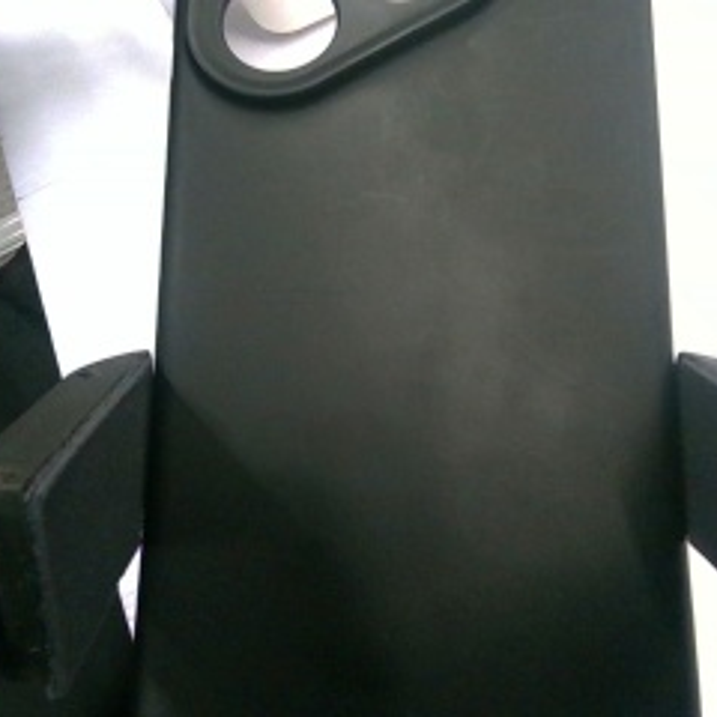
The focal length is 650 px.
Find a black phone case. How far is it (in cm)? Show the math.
Position in the image: (413, 560)
Endpoints: (159, 358), (670, 358)
Apparent size = 670 - 159 = 511 px
True size ≈ 6.5 cm
Depth = focal length · true size / apparent size = 650 · 6.5 / 511 = 8.3 cm
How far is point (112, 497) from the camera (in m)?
0.07
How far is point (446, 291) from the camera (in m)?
0.08
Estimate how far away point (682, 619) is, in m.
0.08
